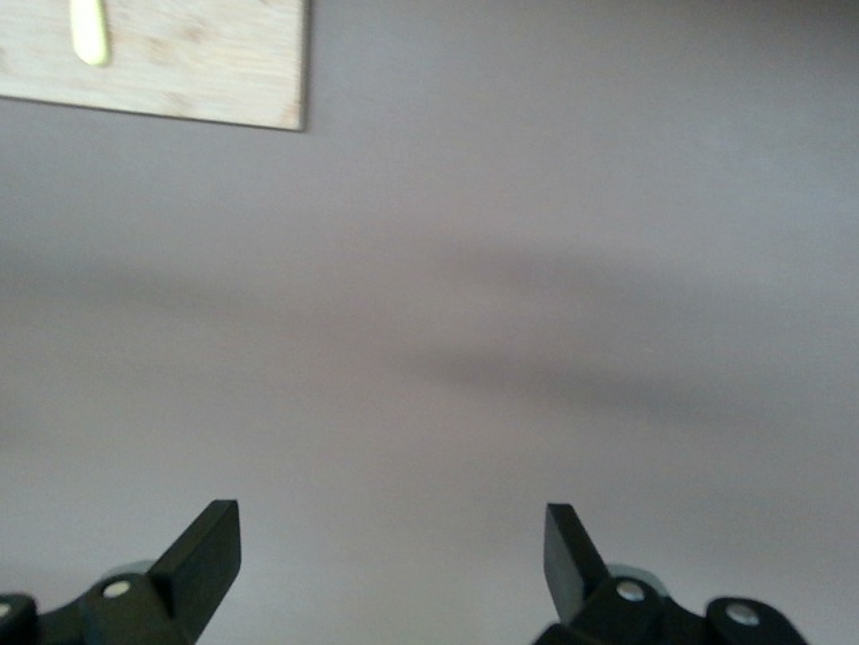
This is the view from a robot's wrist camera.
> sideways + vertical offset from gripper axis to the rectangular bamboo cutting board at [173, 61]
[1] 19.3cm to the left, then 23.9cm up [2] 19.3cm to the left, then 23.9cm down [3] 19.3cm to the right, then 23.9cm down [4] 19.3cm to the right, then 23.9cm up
[1] 19.3cm to the left, then 23.9cm up
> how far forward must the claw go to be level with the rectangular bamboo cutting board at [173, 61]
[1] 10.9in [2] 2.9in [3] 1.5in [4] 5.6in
[1] 10.9in
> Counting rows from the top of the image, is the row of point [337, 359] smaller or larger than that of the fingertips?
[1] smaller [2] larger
[1] smaller
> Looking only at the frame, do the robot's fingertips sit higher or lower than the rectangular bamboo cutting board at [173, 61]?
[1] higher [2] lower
[2] lower
